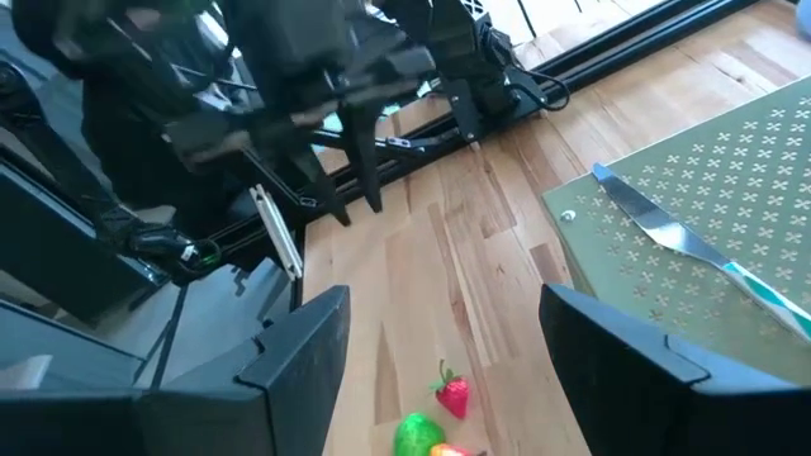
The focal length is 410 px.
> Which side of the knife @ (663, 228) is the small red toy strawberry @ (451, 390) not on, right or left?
Right.
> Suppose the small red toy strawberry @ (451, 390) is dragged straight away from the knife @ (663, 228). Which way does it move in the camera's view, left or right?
Left.
